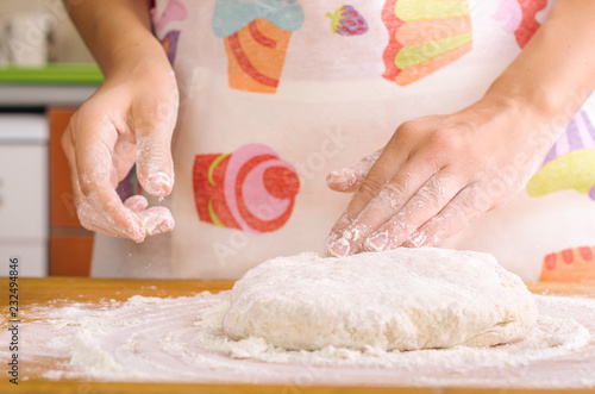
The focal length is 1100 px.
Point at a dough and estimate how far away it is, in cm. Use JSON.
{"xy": [381, 300], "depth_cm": 83.9}
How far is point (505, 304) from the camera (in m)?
0.853
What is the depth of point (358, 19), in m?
1.133
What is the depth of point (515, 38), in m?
1.142
